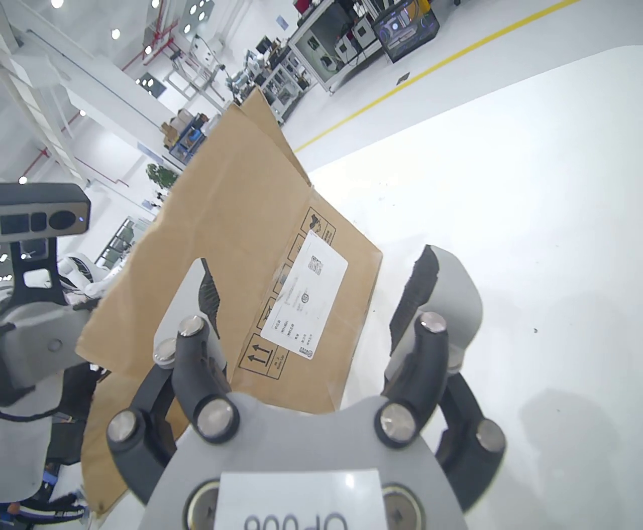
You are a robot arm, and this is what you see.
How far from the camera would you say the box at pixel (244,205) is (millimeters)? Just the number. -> 235
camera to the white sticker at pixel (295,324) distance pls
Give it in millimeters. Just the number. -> 266
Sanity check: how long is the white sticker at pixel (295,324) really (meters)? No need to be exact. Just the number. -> 0.13
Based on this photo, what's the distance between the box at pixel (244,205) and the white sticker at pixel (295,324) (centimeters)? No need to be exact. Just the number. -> 14
